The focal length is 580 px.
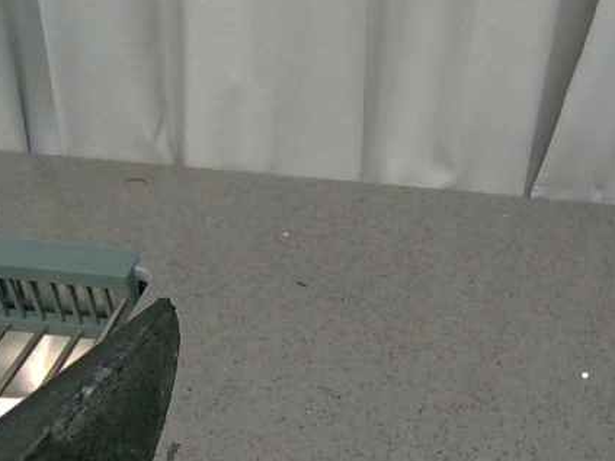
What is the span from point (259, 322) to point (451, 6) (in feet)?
1.123

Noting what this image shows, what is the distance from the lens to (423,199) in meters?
0.638

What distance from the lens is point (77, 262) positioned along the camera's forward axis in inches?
20.11

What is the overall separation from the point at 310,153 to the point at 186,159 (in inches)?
5.73

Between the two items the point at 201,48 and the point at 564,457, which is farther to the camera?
the point at 201,48

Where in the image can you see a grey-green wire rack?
[31, 278]

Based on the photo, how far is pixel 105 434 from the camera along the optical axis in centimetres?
8.0

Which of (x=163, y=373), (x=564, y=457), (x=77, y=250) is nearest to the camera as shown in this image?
(x=163, y=373)

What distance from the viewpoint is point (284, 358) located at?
45.3 cm

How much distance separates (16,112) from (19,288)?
0.256 metres

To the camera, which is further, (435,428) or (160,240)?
(160,240)

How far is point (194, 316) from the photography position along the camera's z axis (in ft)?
1.613

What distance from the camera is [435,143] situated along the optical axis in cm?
62.5

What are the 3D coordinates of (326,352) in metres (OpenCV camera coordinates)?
(0.016, 0.095, 0.458)

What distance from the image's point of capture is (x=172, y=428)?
0.405m

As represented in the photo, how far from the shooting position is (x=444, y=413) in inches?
16.18

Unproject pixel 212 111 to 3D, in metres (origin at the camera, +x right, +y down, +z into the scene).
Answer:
(-0.102, -0.130, 0.641)

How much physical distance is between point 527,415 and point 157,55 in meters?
0.501
